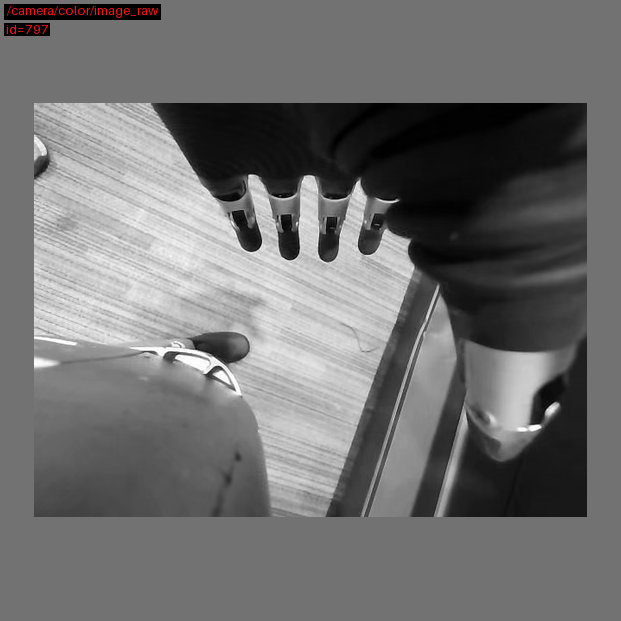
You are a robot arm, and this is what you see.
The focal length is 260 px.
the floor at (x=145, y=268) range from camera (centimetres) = 54
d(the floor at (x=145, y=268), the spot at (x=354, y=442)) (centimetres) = 60
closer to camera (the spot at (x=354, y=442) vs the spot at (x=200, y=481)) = spot at (x=200, y=481)
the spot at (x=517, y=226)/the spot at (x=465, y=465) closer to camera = spot at (x=517, y=226)
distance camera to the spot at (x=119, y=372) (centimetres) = 15
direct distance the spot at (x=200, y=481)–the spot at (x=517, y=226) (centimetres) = 13
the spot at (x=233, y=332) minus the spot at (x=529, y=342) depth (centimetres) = 49
